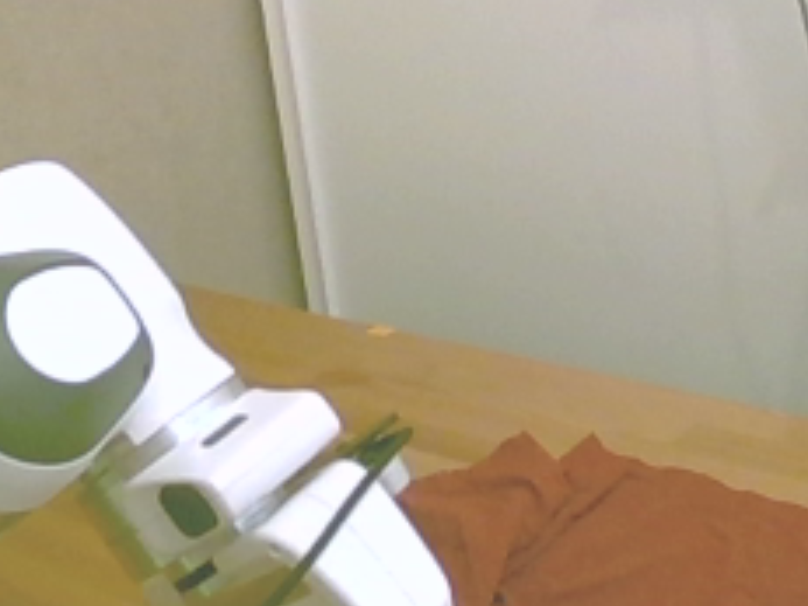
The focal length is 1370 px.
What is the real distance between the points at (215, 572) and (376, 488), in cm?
8.7
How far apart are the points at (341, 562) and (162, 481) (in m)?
0.083
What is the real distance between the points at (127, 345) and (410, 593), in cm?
14.0
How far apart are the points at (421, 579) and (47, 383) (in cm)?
15.8
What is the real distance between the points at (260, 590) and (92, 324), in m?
0.139
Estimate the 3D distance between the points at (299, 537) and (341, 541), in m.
0.016
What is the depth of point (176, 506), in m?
0.535
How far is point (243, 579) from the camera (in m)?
0.569
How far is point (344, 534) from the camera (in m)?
0.510
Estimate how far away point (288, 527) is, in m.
0.507
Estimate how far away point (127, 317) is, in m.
0.530
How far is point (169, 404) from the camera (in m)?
0.558
